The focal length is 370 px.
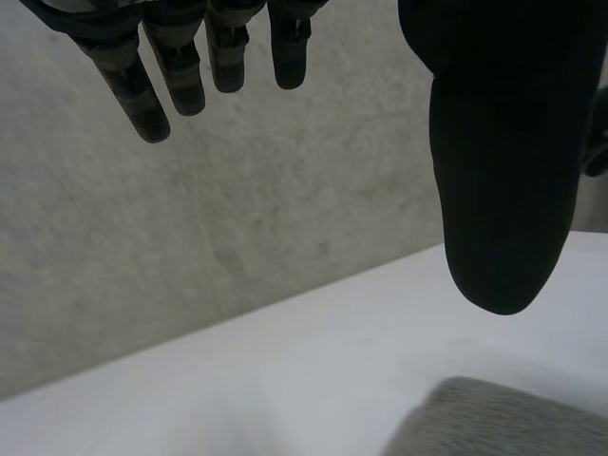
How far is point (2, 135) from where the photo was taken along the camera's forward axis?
1.692ft

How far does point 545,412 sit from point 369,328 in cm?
23.5

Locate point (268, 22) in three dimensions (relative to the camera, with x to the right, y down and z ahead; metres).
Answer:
(-0.064, -0.368, 0.653)

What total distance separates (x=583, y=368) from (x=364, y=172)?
50.2 cm

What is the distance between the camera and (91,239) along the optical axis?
0.568 m

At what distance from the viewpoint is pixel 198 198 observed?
627 millimetres

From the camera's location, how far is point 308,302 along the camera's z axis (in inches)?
25.69

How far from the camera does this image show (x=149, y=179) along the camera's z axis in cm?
59.5

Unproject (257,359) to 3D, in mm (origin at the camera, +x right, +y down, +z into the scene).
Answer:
(-61, 166, 481)

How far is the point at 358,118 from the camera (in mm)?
737

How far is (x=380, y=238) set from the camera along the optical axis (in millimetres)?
777

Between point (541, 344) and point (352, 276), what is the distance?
39.9 cm

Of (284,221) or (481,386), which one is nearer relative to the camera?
(481,386)

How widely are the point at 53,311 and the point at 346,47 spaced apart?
67.7 cm

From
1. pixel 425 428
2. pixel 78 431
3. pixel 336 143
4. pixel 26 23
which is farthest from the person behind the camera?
pixel 336 143

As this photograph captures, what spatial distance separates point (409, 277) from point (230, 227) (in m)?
0.332

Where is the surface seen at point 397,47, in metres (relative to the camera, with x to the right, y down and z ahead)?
(0.190, -0.378, 0.761)

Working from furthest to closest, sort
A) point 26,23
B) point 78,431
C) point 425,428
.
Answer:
point 26,23 > point 78,431 > point 425,428

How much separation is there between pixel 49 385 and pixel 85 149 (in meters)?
0.358

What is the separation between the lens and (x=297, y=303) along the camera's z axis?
0.666 metres

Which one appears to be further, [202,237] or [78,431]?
[202,237]

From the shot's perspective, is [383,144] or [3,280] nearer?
[3,280]

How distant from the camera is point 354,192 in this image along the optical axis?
2.446 feet
